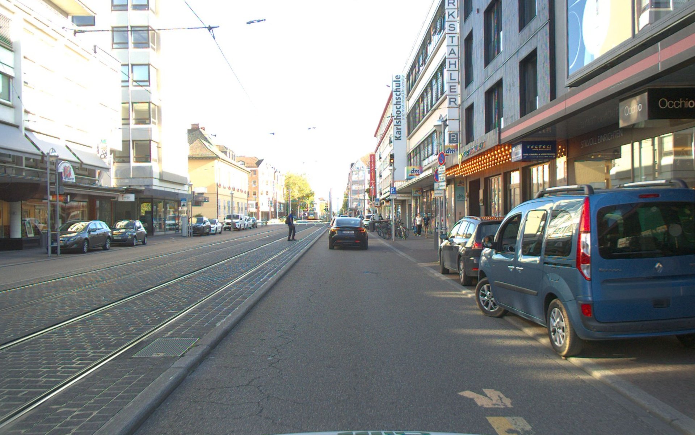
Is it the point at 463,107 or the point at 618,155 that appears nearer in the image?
the point at 618,155

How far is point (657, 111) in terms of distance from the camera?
9.84 meters

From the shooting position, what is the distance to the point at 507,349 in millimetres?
6827

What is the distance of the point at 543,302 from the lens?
7152 mm

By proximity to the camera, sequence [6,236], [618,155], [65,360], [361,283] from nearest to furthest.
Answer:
[65,360] < [361,283] < [618,155] < [6,236]

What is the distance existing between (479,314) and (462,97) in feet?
75.4

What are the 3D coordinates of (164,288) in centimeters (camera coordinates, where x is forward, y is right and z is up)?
(1225, -394, -147)

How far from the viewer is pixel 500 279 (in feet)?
28.6

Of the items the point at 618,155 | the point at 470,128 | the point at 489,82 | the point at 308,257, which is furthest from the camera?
the point at 470,128

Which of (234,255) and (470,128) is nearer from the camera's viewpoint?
(234,255)

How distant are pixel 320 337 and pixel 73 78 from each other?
35566 mm

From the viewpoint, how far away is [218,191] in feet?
255

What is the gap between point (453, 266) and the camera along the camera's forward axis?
563 inches

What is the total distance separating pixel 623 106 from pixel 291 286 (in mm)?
7437

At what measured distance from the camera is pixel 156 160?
5368cm

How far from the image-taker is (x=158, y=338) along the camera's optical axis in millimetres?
7083

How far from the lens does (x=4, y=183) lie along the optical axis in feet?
94.4

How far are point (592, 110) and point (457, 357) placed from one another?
7.73m

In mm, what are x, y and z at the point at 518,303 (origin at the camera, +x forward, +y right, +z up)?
(8136, 2300, -1189)

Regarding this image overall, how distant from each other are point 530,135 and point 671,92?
6.46 m

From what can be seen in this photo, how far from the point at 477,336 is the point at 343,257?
1406 cm

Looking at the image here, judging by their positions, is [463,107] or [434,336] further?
[463,107]

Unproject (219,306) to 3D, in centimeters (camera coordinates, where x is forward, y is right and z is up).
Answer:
(958, -220, -144)
